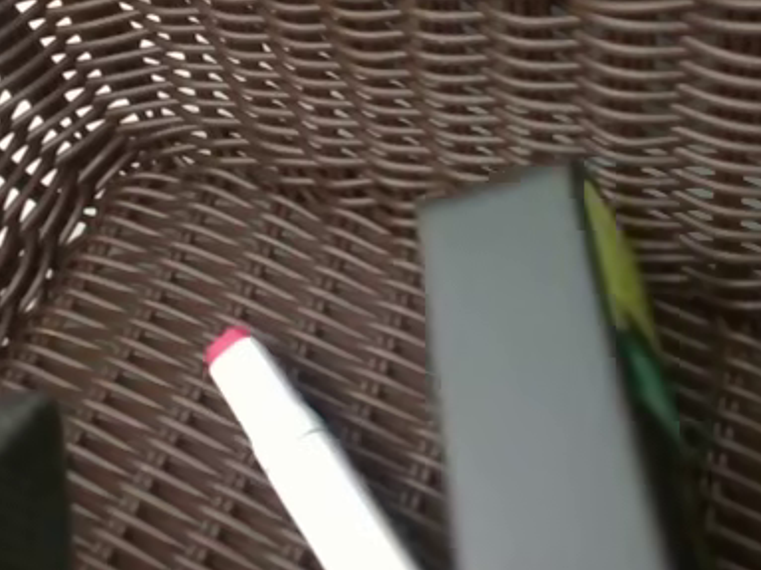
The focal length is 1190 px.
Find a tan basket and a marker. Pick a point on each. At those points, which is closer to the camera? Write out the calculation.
Tan basket: at (136, 90), depth ≈ 31.2 cm
Marker: at (320, 491), depth ≈ 25.4 cm
Depths: 25.4 < 31.2
Answer: marker
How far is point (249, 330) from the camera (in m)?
0.290
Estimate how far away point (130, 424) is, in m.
0.283
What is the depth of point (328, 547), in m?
0.248
